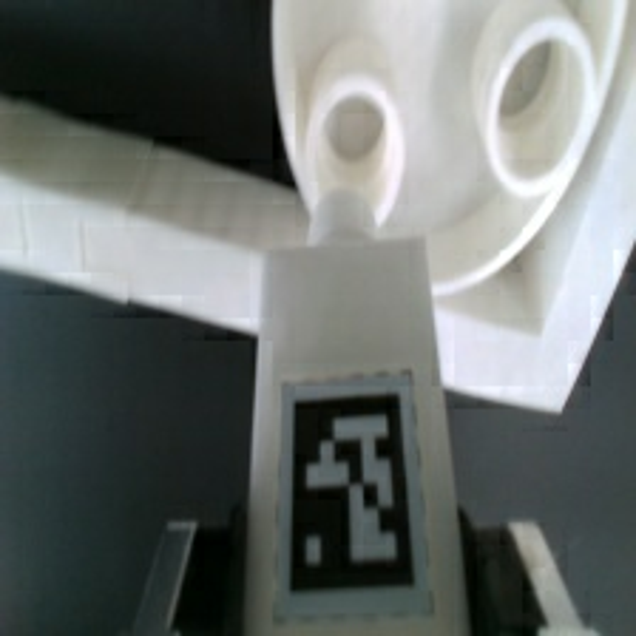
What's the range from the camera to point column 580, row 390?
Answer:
Around 21.6 cm
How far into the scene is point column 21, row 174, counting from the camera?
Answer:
Around 15.3 cm
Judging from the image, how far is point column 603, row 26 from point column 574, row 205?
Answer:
Around 3.4 cm
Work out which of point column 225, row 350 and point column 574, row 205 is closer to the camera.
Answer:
Point column 574, row 205
